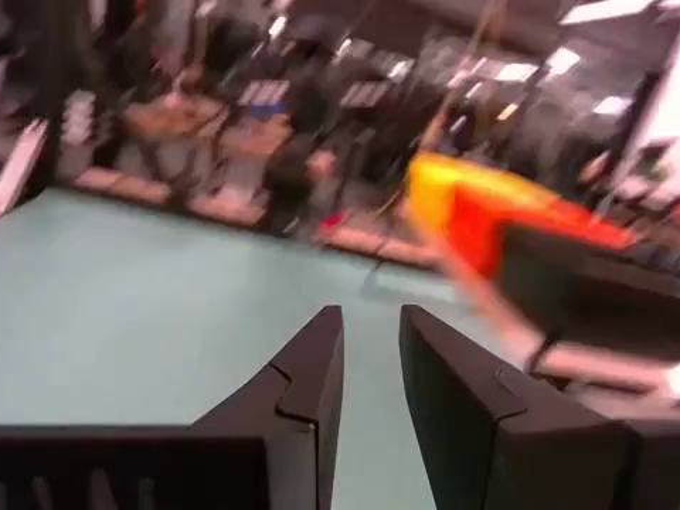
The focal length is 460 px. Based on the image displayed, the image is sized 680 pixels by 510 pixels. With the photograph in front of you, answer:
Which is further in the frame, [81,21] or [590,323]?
[81,21]

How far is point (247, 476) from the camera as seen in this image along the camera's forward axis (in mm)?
35

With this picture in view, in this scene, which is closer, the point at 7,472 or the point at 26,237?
the point at 7,472

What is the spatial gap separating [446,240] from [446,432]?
17.91 inches

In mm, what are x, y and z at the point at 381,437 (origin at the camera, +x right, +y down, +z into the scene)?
(38, 166, 422)

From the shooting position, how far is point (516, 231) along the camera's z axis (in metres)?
0.389

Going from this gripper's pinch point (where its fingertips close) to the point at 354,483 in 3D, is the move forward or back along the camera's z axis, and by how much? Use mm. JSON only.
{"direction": "forward", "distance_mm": 252}

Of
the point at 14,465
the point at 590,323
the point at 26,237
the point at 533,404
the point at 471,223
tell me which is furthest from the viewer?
the point at 26,237

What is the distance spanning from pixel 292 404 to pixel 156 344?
1.508ft

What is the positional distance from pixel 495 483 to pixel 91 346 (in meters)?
0.474

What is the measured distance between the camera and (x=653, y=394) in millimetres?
326

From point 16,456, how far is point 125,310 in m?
0.537

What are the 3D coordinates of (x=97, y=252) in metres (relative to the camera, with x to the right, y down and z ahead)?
(-0.340, -0.003, 0.647)

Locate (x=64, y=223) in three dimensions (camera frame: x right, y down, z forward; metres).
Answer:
(-0.427, -0.049, 0.714)

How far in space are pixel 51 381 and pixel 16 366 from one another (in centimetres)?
3.8

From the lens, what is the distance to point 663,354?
0.347m

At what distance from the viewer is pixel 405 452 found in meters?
0.408

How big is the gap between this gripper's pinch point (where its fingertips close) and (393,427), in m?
0.362

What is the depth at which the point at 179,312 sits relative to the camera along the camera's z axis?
1.803 ft

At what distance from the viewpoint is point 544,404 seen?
0.211ft

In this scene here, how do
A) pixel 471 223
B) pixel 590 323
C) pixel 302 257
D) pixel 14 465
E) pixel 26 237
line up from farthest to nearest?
pixel 302 257
pixel 26 237
pixel 471 223
pixel 590 323
pixel 14 465

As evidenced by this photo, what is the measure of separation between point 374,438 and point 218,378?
158mm

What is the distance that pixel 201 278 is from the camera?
0.644 m

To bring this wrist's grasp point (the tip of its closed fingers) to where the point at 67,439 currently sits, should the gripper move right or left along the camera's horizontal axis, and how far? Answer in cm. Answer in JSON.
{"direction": "left", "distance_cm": 3.2}

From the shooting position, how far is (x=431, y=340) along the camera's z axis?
0.087 metres

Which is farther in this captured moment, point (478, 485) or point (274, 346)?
point (274, 346)

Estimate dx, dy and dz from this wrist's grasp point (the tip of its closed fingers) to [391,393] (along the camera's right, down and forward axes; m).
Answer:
(0.044, 0.129, 0.383)
